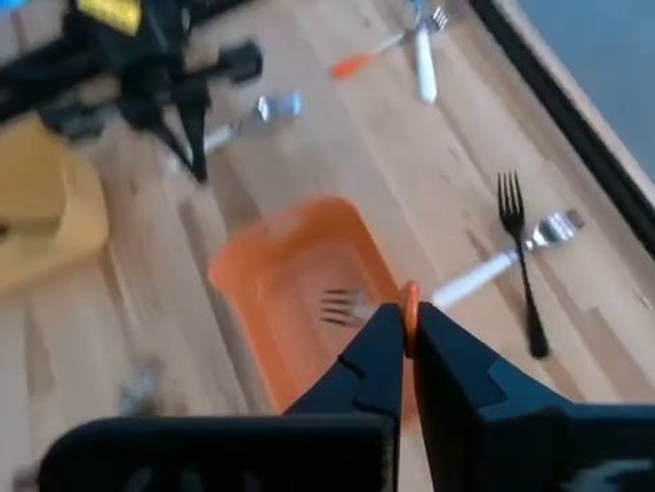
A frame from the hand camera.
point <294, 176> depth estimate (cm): 49.5
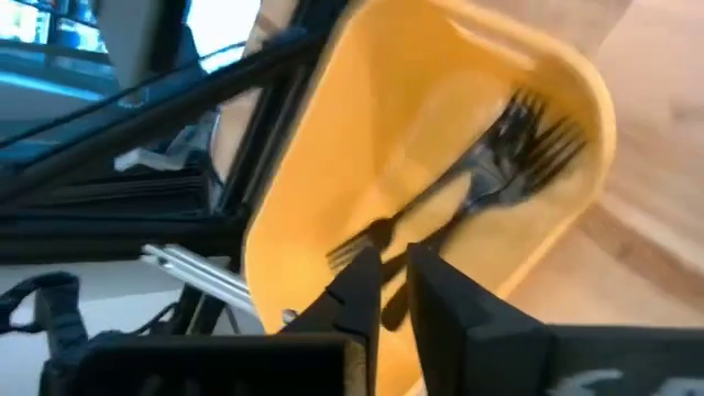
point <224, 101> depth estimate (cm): 27.7
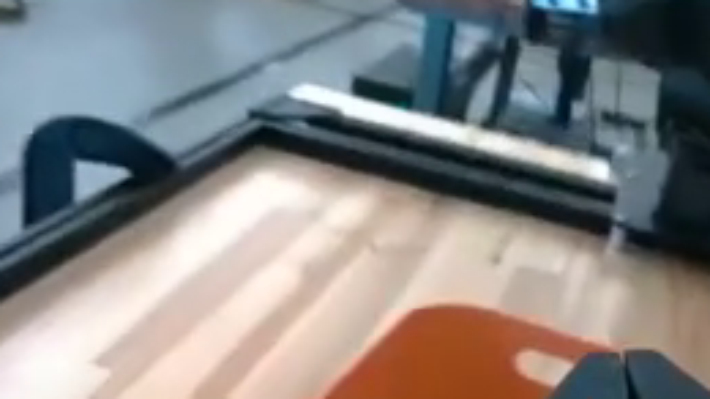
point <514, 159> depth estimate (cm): 78.1
